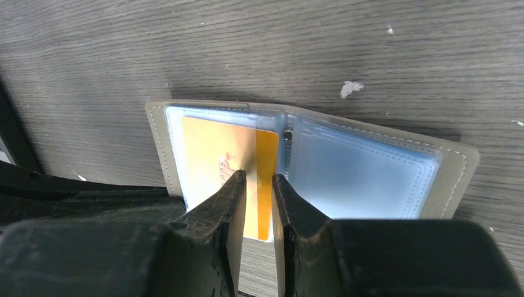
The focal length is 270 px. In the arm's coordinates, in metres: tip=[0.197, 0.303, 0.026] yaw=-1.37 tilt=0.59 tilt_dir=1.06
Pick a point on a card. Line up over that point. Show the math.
Card: pixel (228, 148)
Going straight down, the gripper lands at: (258, 179)
Error right in the picture ~ -0.017 m
Error up in the picture ~ 0.018 m
Picture right, in the arm's axes = (cos(yaw), sin(yaw)) = (cos(-1.37), sin(-1.37)) = (0.199, -0.980)
Picture up, in the arm's axes = (-sin(yaw), cos(yaw)) = (0.980, 0.199)
Move = error right * picture right + error up * picture up = -0.017 * (0.199, -0.980) + 0.018 * (0.980, 0.199) = (0.014, 0.020) m
Target = tip + move = (0.197, 0.303) + (0.014, 0.020) = (0.211, 0.323) m
Distance to move = sqrt(0.014**2 + 0.020**2) = 0.024 m
Lined up already (within 0.02 m)? 0.024 >= 0.02, so no
